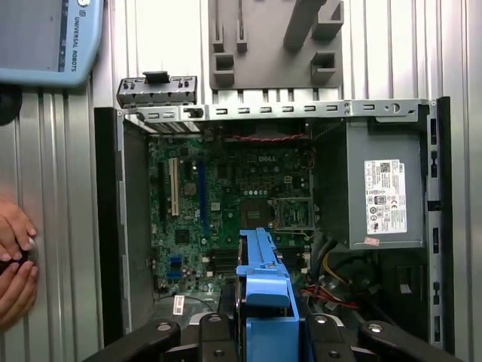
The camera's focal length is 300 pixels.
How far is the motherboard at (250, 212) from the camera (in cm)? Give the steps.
True size ≈ 24.4 cm
Opposite edges: (150, 215), (314, 211)
Size in the image = sqrt((314 - 150)^2 + (215 - 211)^2) = 164 px
Distance = focal length * true size / size in the image = 300 * 24.4 / 164 = 44.6 cm
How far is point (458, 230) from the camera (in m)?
0.472
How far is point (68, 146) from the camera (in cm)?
47.0
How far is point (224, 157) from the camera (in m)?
0.451
